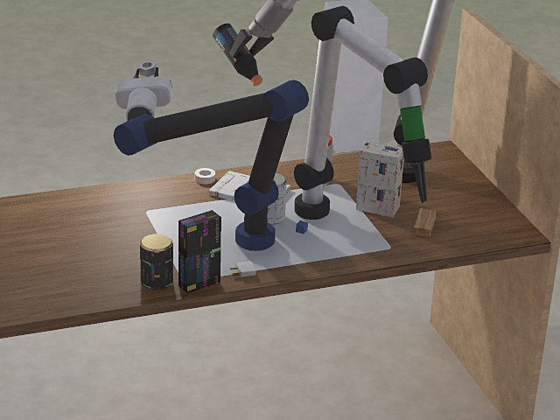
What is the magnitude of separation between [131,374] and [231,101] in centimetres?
109.9

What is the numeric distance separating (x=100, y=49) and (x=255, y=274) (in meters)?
2.919

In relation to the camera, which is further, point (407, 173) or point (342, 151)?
point (342, 151)

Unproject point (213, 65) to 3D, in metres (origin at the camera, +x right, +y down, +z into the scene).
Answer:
(-0.279, -0.611, 5.749)

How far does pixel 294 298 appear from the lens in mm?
4202

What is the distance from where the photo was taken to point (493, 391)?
3.758 m

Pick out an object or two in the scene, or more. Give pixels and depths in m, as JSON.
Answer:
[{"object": "can", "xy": [157, 262], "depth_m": 3.043}]

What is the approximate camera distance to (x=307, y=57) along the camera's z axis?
5857 millimetres

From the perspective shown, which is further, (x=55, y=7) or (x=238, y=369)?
(x=55, y=7)

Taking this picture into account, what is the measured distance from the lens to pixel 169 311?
10.038 feet

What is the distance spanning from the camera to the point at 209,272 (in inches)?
121.63

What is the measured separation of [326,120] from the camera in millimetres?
3263

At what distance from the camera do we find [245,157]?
16.476ft

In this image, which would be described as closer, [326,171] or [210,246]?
[210,246]

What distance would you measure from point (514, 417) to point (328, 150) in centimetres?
88.3

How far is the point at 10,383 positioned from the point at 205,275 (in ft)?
3.161

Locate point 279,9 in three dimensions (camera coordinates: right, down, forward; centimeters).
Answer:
(-0.1, -50.3, 341.5)

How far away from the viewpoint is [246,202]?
3.199 metres
